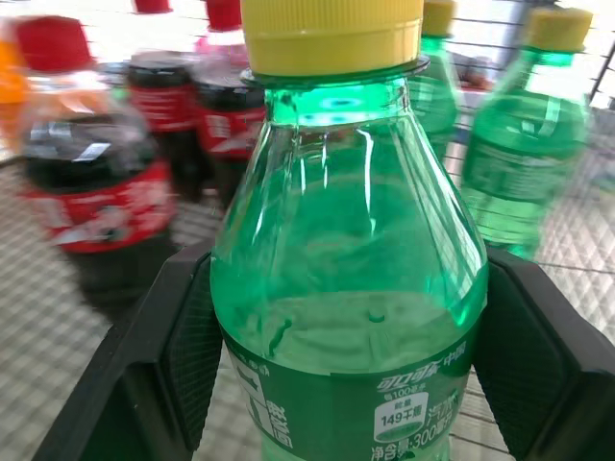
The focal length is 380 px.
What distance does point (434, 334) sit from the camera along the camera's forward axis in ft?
0.21

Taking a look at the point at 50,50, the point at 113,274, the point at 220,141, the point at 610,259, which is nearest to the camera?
the point at 50,50

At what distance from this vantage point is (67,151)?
164 millimetres

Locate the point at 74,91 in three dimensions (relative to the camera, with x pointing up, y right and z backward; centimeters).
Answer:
(6.0, -9.8, -16.0)

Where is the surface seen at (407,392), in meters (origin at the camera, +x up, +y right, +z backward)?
(-0.029, 0.019, -0.067)

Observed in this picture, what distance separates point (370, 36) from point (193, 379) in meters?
0.07

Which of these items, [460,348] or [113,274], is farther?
[113,274]

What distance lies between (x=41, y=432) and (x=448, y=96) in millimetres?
281

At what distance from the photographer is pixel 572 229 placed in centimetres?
32.6

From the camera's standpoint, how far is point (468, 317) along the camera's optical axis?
0.07 metres

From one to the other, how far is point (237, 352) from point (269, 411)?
0.01 meters

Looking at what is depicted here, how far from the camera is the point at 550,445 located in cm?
6.3

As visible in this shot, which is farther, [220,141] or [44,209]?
[220,141]

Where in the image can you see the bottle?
[346,288]

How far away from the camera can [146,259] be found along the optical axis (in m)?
0.20

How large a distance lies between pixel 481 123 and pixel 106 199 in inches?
8.00

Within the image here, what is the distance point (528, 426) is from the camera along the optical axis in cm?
6.7

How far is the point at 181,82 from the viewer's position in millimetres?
264
